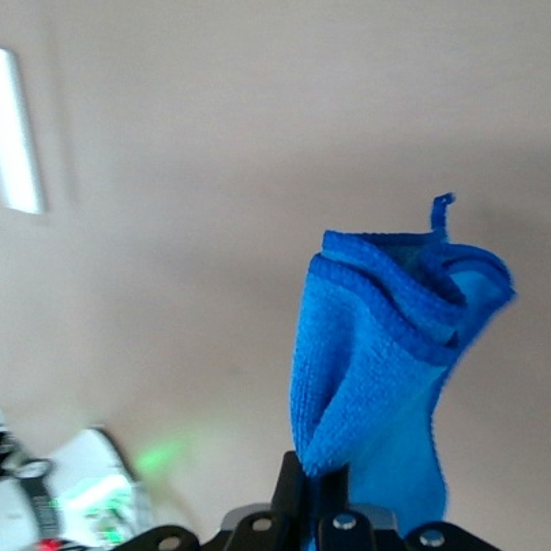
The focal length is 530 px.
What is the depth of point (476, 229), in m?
0.366
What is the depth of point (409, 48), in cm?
36.2
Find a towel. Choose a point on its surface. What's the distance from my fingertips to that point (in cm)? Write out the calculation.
Where the fingertips would meet: at (316, 480), depth ≈ 16.4 cm
Towel: at (394, 306), depth ≈ 13.9 cm
Forward = object depth − fingertip depth = 13.9 − 16.4 = -2.5 cm
Right of the fingertips ≈ 2.2 cm
Down from the fingertips ≈ -5.5 cm
Straight-line distance = √(forward² + right² + down²) = √((-2.5)² + 2.2² + (-5.5)²) = 6.4 cm
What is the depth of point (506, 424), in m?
0.391
